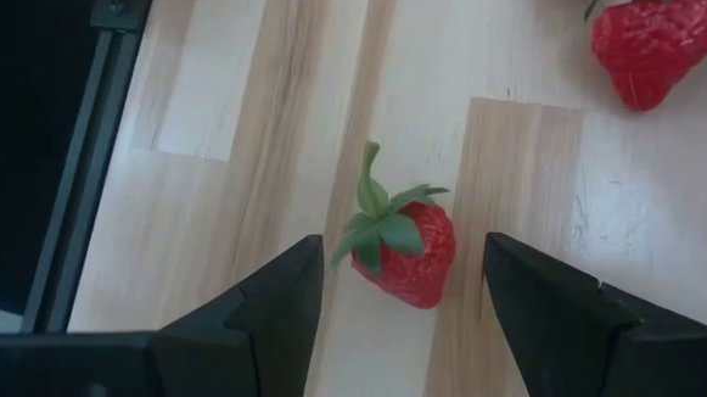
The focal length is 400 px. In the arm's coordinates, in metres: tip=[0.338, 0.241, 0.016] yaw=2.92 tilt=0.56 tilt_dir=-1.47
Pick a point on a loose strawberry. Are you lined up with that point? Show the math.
Loose strawberry: at (402, 249)
Spot straight below the gripper: (407, 247)
Error right in the picture ~ -0.002 m
Error up in the picture ~ 0.000 m
Picture right, in the arm's axes = (cos(yaw), sin(yaw)) = (cos(2.92), sin(2.92)) = (-0.976, 0.220)
Picture up, in the arm's axes = (-sin(yaw), cos(yaw)) = (-0.220, -0.976)
Move = error right * picture right + error up * picture up = -0.002 * (-0.976, 0.220) + 0.000 * (-0.220, -0.976) = (0.002, 0.000) m
Target = tip + move = (0.338, 0.241) + (0.002, 0.000) = (0.340, 0.241) m
Distance to move = sqrt(0.002**2 + 0.000**2) = 0.002 m
Lined up (within 0.02 m)? 0.002 < 0.02, so yes
